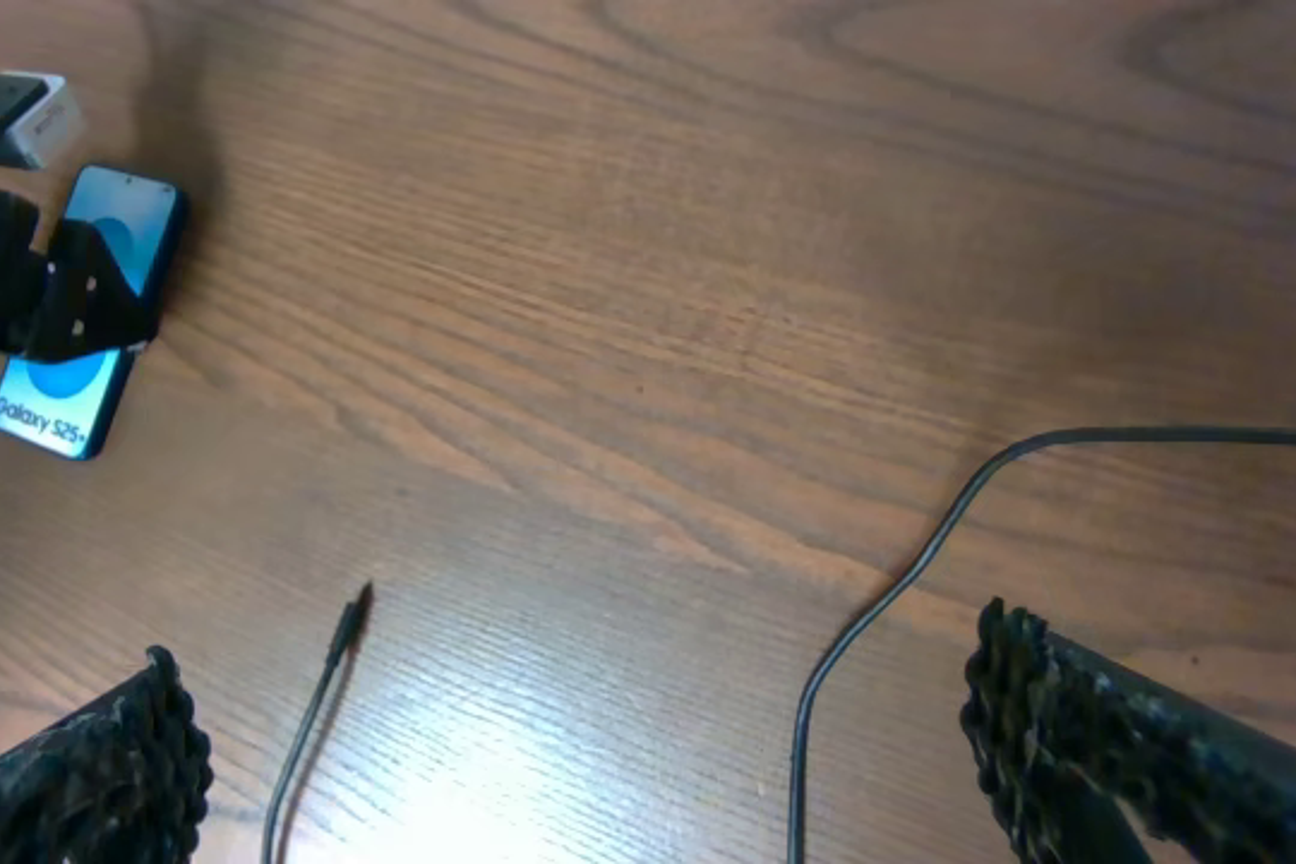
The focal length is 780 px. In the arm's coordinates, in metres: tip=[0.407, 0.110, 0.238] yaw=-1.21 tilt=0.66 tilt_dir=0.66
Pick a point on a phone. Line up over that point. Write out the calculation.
Phone: pixel (56, 397)
Spot straight below the gripper: (690, 623)
Offset right in the image ≈ -0.329 m
Offset up in the image ≈ 0.111 m
Image right, in the arm's axes = (cos(yaw), sin(yaw)) = (cos(-1.21), sin(-1.21)) = (0.353, -0.936)
Image up, in the arm's axes = (-sin(yaw), cos(yaw)) = (0.936, 0.353)
Move = offset right × image right + offset up × image up = -0.329 × (0.353, -0.936) + 0.111 × (0.936, 0.353) = (-0.012, 0.347) m
Target = tip + move = (0.407, 0.110) + (-0.012, 0.347) = (0.395, 0.457) m
Distance to move = √((-0.012)² + 0.347²) = 0.347 m
Already lined up (within 0.02 m)? 0.347 ≥ 0.02, so no
